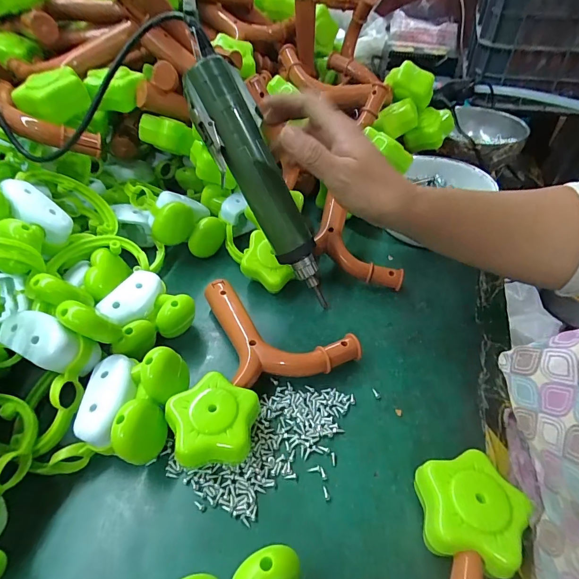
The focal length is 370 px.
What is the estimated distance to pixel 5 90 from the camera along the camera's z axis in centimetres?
42.0

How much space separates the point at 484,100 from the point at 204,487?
68.2 cm

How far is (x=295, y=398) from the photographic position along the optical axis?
12.59 inches

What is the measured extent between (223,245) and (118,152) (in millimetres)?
182

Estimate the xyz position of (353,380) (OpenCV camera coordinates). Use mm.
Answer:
(58, 82, 334)

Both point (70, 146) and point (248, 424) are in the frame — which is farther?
point (70, 146)

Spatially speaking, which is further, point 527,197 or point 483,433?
point 527,197

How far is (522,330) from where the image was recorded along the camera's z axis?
0.659 m

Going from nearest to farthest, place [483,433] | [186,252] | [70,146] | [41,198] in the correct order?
1. [483,433]
2. [41,198]
3. [70,146]
4. [186,252]

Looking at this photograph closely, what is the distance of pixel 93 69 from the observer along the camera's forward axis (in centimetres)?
39.2

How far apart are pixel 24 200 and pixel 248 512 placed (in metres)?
0.314

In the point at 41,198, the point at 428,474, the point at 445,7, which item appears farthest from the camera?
the point at 445,7

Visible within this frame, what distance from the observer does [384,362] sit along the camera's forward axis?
34.9 cm

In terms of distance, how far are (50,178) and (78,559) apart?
34.2 cm

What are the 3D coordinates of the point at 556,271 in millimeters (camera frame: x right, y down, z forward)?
(250, -17, 348)

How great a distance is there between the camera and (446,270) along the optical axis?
0.435 metres

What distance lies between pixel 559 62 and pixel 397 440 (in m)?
0.605

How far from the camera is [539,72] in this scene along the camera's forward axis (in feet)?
1.846

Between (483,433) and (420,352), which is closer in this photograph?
(483,433)

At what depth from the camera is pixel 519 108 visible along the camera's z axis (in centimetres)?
59.8

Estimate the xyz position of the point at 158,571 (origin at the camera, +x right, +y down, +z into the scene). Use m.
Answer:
(-0.085, 0.183, 0.240)

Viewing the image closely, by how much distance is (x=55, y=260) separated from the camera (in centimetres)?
34.8

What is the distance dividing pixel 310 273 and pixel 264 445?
0.165m
